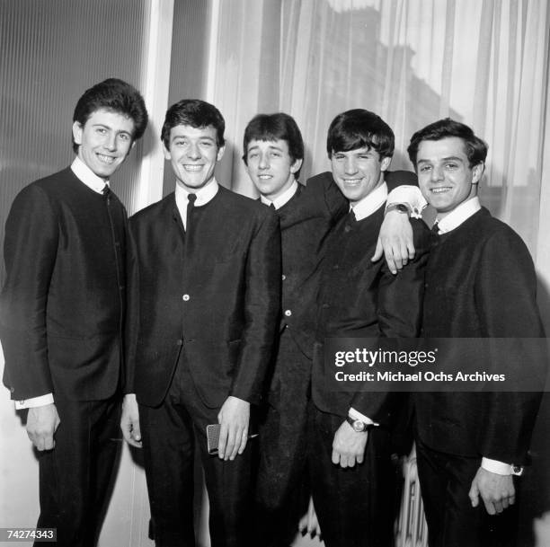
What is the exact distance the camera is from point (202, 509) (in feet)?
8.12

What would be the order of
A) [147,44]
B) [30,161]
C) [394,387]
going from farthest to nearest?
1. [147,44]
2. [30,161]
3. [394,387]

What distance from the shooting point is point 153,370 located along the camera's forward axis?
170 centimetres

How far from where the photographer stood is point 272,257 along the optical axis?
173cm

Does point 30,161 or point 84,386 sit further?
point 30,161

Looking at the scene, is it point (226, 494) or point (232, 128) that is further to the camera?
point (232, 128)

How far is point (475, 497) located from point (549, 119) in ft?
4.91

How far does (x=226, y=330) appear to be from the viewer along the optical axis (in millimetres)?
1686

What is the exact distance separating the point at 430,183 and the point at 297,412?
86cm

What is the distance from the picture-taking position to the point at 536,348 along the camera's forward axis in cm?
145

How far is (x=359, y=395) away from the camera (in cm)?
164

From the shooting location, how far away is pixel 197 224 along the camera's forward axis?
1.75m

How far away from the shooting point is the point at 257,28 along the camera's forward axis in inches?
105

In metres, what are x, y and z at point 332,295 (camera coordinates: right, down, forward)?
(0.18, 0.07, 1.76)

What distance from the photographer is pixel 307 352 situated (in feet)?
6.13

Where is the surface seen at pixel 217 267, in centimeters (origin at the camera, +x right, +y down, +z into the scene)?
(-17, -2, 170)

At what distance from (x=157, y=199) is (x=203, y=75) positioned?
710 mm

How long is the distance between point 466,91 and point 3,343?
6.31 ft

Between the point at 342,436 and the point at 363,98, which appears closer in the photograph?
the point at 342,436

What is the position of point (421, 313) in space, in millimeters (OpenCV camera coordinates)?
(421, 113, 1633)

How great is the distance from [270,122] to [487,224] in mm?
865

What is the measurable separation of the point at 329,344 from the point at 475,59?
1365 millimetres

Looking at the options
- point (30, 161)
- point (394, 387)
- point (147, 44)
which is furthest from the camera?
point (147, 44)
